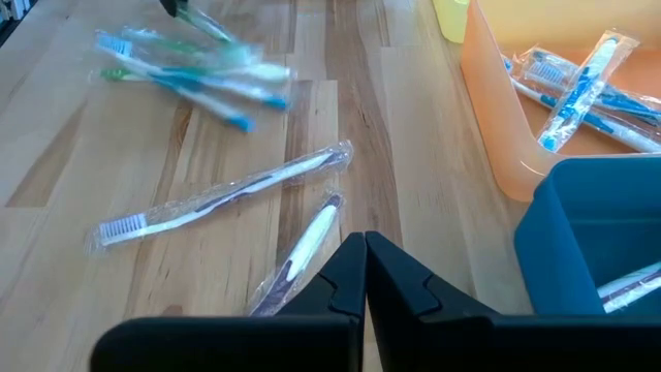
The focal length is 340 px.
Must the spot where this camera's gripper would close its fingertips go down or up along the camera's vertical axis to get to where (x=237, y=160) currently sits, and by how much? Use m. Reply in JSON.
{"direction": "up", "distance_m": 0.039}

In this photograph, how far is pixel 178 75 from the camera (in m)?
0.313

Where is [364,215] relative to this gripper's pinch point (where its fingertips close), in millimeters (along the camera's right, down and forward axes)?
(9, 3, 133)

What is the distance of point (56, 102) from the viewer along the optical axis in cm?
30.6

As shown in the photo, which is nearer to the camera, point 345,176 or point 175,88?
point 345,176

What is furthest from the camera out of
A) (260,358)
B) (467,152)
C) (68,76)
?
(68,76)

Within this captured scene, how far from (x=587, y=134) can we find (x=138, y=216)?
356mm

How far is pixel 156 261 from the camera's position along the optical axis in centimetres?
22.6

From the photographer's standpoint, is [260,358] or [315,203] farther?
[315,203]

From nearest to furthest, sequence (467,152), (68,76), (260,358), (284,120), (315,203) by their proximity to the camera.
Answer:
(260,358)
(315,203)
(467,152)
(284,120)
(68,76)

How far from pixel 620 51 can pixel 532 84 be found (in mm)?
82

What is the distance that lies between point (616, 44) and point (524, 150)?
19.4 centimetres

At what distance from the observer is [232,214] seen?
24.4cm

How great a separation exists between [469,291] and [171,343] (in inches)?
8.29

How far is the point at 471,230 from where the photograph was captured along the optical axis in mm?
234

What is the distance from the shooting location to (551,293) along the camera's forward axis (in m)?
0.184

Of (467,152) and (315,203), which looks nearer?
(315,203)

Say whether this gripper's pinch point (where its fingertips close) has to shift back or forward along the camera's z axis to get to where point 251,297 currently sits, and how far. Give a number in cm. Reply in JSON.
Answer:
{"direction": "forward", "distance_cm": 10.3}

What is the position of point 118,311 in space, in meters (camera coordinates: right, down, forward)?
(-0.138, 0.079, 0.209)

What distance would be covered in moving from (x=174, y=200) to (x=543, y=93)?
320 mm

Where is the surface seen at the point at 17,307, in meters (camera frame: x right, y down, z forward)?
(-0.203, 0.077, 0.211)

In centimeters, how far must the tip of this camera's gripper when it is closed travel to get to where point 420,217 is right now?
14.0

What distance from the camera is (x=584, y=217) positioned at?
0.231 m

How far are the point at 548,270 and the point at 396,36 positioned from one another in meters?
0.267

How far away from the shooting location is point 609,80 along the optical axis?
306 mm

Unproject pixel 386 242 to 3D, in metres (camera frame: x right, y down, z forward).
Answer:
(0.014, 0.016, 0.096)

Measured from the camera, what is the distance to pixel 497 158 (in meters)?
0.248
